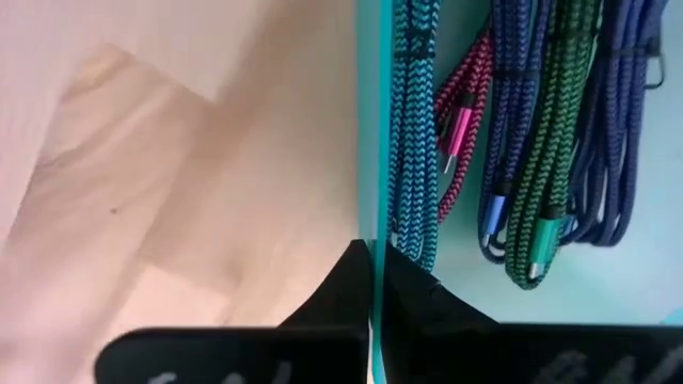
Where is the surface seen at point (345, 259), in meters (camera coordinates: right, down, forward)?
(0.001, 0.017, 0.089)

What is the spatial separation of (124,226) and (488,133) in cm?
15.2

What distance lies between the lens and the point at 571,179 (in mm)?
132

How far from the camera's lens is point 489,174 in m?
0.132

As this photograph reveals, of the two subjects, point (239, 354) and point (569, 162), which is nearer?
point (239, 354)

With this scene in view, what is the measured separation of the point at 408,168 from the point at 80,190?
0.127 metres

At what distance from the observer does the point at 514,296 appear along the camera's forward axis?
0.598ft

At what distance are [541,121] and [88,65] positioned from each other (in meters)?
0.160

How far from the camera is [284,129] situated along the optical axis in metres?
0.137

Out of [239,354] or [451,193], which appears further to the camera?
[451,193]

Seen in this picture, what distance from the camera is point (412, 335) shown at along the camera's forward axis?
64mm

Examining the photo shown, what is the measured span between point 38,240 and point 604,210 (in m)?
0.232

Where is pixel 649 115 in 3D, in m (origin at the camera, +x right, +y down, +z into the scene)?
(0.138, -0.035, 0.152)

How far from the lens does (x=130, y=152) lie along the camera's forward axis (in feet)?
0.434

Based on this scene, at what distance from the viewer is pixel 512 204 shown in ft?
0.432

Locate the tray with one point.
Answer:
[371, 160]

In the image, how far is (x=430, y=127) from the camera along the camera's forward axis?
0.372 feet

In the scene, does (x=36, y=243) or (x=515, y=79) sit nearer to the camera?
(x=515, y=79)
